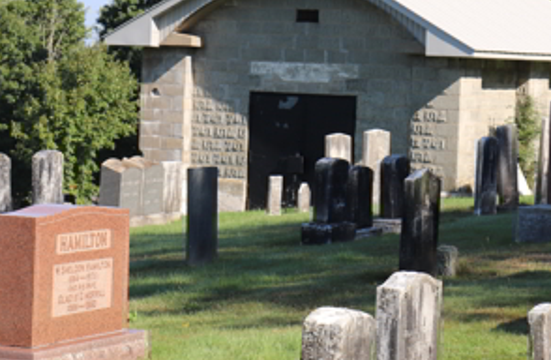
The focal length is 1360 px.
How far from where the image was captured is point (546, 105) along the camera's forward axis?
2927cm

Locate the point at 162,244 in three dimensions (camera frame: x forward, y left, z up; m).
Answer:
(19.69, 1.63, -0.93)

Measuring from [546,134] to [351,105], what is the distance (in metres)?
6.59

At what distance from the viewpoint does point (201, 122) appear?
30.0 meters

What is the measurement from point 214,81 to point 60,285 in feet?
62.9

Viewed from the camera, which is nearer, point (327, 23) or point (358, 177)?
point (358, 177)

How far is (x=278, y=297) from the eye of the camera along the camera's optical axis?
1407 cm

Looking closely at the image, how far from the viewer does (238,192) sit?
2939 cm

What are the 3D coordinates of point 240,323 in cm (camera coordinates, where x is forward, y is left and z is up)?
(1292, 32, -135)

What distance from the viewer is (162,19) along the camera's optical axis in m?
29.9

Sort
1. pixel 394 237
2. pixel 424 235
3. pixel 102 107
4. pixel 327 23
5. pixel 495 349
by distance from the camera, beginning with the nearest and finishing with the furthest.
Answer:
pixel 495 349 < pixel 424 235 < pixel 394 237 < pixel 327 23 < pixel 102 107

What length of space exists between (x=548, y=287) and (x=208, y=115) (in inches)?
684

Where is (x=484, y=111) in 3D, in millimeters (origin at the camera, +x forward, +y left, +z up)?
(27746, -4305, 1406)

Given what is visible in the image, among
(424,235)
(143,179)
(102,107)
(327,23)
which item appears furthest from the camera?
(102,107)

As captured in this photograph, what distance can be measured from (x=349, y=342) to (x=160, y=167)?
16.8 meters

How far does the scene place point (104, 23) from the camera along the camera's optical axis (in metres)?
49.8

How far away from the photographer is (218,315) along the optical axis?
44.0ft

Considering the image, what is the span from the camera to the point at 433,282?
825cm

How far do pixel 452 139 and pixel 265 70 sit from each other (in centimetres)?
464

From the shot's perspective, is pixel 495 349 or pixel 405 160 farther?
pixel 405 160

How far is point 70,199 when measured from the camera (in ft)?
159

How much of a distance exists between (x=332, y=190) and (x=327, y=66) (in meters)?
9.69

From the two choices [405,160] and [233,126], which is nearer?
[405,160]
